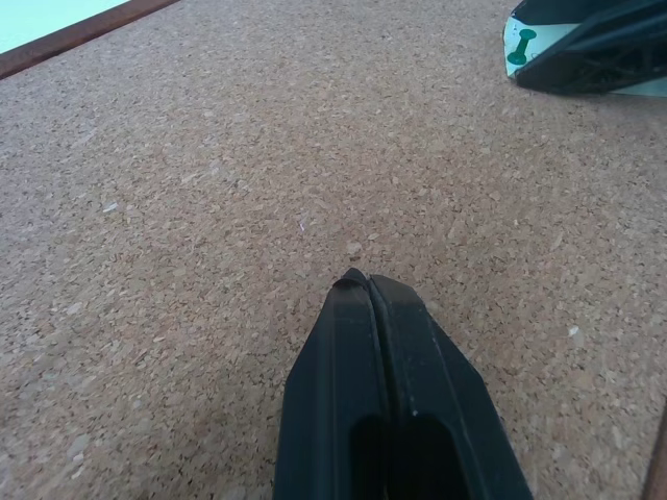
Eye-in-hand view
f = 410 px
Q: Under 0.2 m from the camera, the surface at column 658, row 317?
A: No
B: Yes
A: B: Yes
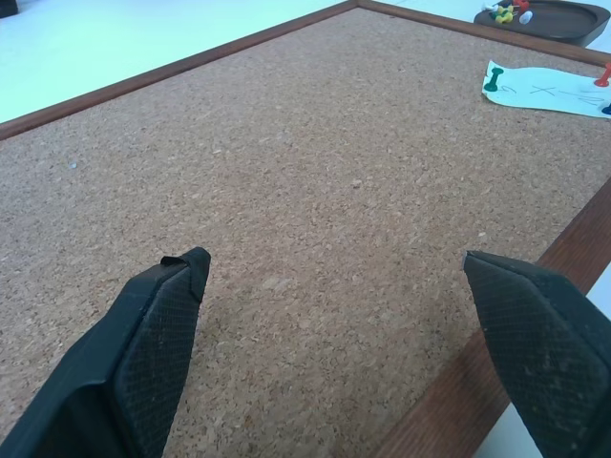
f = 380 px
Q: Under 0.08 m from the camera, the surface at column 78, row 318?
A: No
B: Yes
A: A: No
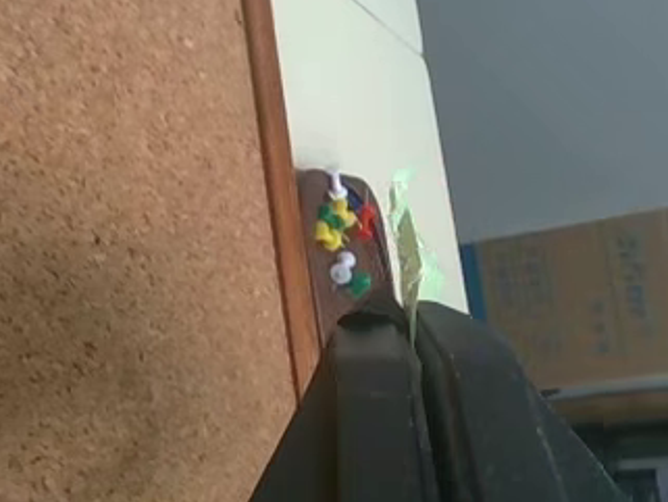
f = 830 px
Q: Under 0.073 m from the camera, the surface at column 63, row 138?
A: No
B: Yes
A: A: No
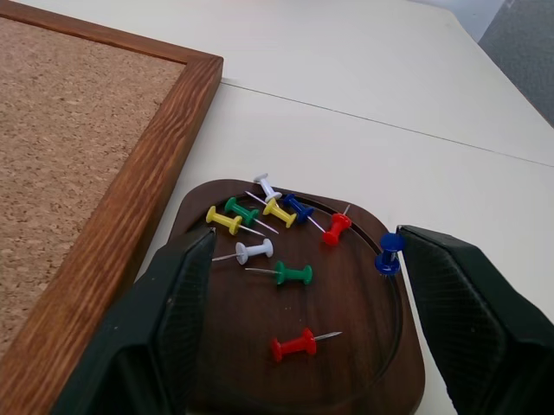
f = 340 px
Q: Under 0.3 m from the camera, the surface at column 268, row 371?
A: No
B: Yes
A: B: Yes
